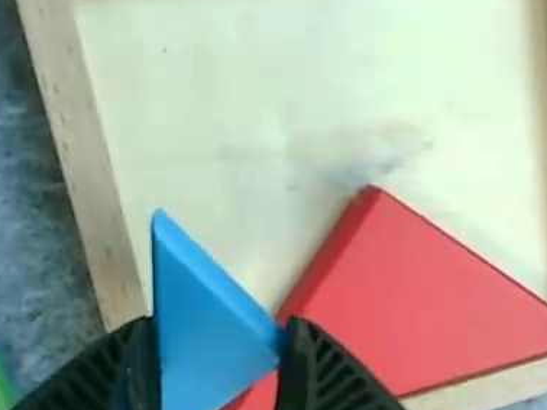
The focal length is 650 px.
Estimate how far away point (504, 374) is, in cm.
15.4
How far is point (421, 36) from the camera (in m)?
0.14
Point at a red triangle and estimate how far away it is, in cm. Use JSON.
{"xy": [433, 318], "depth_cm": 14.7}
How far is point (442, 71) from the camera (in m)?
0.14
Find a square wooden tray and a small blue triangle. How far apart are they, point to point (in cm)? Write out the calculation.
Square wooden tray: at (249, 58), depth ≈ 13.4 cm
Small blue triangle: at (217, 336), depth ≈ 11.4 cm
Gap across the image ≈ 5.4 cm
Depth gap = 13.4 - 11.4 = 2.0 cm
Distance = sqrt(gap across the image^2 + depth gap^2) = sqrt(5.4^2 + 2.0^2) = 5.8 cm
